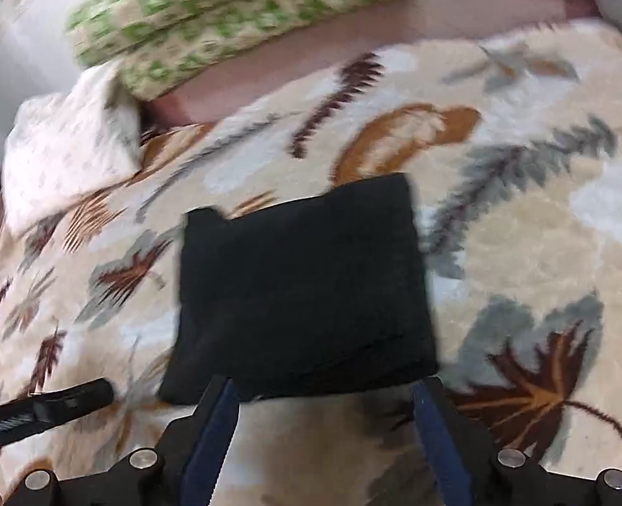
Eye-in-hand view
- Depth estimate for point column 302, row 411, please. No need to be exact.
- 22 centimeters.
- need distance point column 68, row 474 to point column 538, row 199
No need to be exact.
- 44 centimeters.
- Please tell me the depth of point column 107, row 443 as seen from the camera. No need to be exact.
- 26 centimeters.
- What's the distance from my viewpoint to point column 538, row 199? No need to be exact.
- 24 centimeters.
